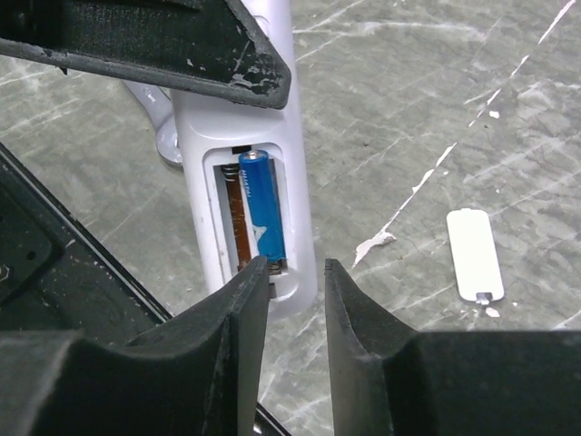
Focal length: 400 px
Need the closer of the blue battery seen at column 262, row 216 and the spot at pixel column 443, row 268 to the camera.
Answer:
The blue battery seen at column 262, row 216.
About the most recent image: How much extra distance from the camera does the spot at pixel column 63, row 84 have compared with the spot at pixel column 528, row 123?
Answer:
54mm.
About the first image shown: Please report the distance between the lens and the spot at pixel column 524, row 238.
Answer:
249mm.
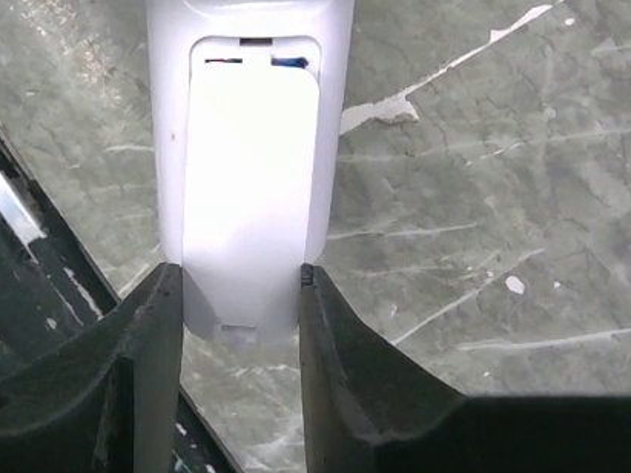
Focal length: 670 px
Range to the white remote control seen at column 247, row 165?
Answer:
134mm.
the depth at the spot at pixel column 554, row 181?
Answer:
247mm.
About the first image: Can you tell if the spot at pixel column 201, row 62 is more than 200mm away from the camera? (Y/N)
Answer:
N.
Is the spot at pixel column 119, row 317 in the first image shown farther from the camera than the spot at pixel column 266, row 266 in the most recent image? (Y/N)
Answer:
Y.
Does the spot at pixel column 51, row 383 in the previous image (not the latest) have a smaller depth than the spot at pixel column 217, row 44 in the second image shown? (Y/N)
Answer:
Y.
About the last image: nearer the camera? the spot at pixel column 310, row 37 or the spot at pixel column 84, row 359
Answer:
The spot at pixel column 84, row 359.
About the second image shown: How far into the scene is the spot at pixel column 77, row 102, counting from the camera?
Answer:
236mm.
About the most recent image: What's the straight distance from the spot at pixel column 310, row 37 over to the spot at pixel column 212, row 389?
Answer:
181mm.
